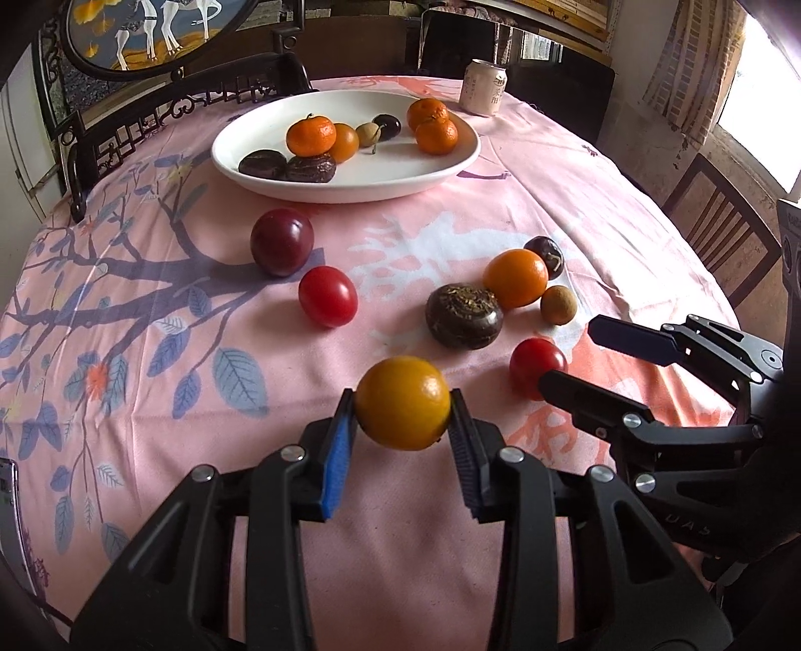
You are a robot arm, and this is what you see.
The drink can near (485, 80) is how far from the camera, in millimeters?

343 millimeters

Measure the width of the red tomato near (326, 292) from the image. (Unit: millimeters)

33 millimeters

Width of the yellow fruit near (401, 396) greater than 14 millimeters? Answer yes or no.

yes

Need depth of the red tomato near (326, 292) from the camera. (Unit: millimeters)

148 millimeters

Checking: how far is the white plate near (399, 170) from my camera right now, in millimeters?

249 millimeters

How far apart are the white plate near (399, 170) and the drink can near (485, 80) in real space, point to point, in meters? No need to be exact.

0.27 meters

